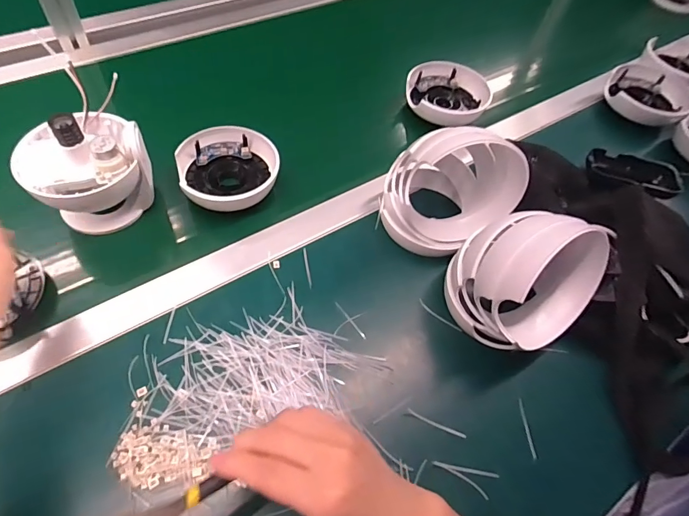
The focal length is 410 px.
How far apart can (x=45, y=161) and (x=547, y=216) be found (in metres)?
0.47

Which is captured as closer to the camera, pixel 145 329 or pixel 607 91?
pixel 145 329

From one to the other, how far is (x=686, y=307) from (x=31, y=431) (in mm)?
614

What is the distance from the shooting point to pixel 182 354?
361mm

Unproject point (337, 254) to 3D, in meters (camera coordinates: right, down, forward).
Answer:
(-0.010, -0.004, 0.452)

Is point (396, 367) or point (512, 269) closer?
point (512, 269)

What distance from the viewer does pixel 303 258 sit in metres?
0.43

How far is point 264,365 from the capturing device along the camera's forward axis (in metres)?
0.36

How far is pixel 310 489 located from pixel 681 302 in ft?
1.39

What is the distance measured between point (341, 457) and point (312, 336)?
164mm

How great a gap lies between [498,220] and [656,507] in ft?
0.87

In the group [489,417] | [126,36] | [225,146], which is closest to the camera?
[489,417]

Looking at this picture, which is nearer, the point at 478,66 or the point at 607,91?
the point at 607,91

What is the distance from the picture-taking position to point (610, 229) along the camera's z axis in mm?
455

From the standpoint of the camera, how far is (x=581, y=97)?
27.67 inches

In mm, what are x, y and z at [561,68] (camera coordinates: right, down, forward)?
(670, -591, 1334)

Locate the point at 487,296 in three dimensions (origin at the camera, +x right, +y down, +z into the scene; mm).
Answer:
(119, 32, 356)

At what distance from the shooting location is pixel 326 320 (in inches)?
15.80

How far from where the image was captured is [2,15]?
928 millimetres

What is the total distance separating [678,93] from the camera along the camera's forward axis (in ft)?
2.13

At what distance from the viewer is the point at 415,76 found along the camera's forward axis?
1.961 feet

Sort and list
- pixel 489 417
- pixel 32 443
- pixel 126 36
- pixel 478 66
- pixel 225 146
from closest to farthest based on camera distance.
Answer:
1. pixel 32 443
2. pixel 489 417
3. pixel 225 146
4. pixel 126 36
5. pixel 478 66

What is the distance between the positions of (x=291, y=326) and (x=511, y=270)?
20.0 cm
